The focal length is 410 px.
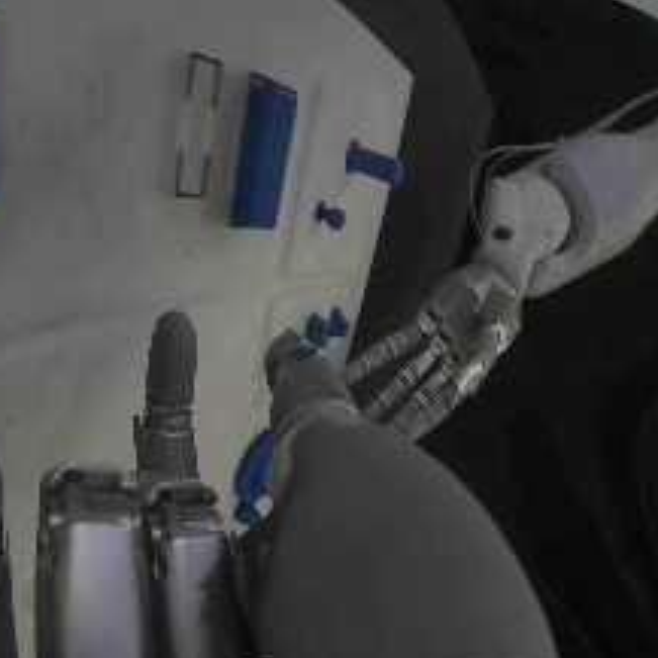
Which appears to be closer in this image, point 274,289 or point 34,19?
point 34,19

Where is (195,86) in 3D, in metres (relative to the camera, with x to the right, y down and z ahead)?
(-0.059, -0.097, 0.183)

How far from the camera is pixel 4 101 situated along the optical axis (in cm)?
11.6

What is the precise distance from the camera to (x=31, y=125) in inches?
5.04

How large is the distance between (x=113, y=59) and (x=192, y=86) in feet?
0.132

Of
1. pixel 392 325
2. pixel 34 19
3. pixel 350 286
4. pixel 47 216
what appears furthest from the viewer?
pixel 392 325

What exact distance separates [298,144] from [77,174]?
158 mm

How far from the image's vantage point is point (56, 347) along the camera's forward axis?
0.502 ft

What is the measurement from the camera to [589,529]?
2.653ft

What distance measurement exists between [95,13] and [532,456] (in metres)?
0.968

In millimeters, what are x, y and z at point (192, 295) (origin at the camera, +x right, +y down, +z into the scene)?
(-80, -17, 235)

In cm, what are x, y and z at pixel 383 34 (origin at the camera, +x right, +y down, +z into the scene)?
(5.4, -20.5, 33.4)

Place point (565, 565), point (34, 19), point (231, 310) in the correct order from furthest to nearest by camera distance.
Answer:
point (565, 565), point (231, 310), point (34, 19)

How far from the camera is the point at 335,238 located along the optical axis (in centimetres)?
34.7

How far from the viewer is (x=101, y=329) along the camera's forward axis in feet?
0.567

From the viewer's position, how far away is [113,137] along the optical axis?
16.2 centimetres

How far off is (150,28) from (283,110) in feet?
0.247

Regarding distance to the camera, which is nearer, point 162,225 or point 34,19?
point 34,19

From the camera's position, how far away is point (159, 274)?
0.208 metres

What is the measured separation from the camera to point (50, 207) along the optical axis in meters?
0.144

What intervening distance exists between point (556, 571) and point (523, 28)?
1059 millimetres

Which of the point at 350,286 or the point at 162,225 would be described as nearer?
the point at 162,225
